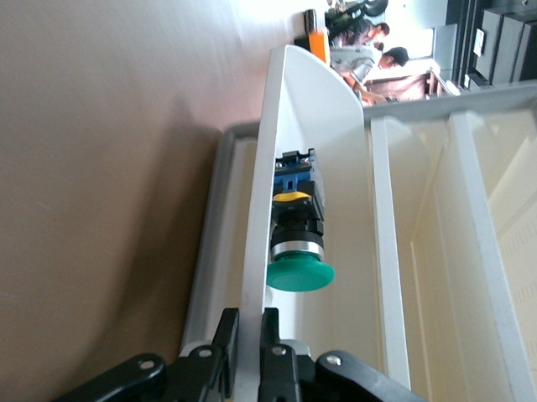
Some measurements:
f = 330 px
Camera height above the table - 13.9 cm
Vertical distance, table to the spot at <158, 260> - 0.0 cm
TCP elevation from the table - 8.3 cm
